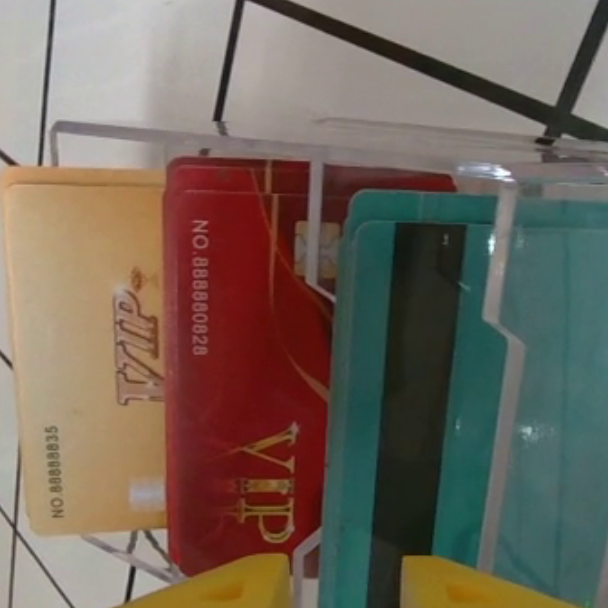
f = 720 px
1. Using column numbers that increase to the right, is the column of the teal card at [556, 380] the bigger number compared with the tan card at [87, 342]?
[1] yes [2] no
1
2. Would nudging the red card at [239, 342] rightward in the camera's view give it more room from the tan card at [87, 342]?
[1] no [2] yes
2
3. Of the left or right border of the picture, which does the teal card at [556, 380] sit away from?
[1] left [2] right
1
